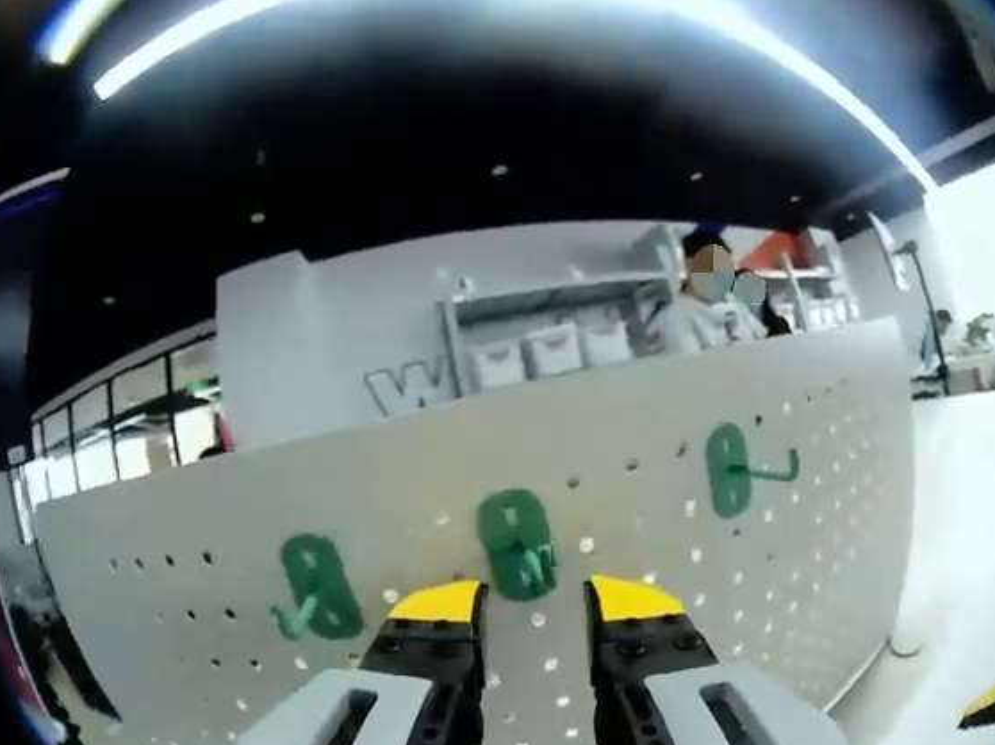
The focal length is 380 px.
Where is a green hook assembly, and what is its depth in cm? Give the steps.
Position in the image: (512, 524)
Edge pixels: (486, 553), (550, 537)
Size in pixels = sqrt((550 - 486)**2 + (553 - 537)**2) = 66 px
True size ~ 2.4 cm
Depth = focal length * true size / size in pixels = 380 * 2.4 / 66 = 13.8 cm
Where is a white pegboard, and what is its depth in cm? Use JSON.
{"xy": [805, 533], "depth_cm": 17.2}
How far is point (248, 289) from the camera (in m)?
2.12
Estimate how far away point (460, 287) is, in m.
2.09
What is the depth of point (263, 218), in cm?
177.2
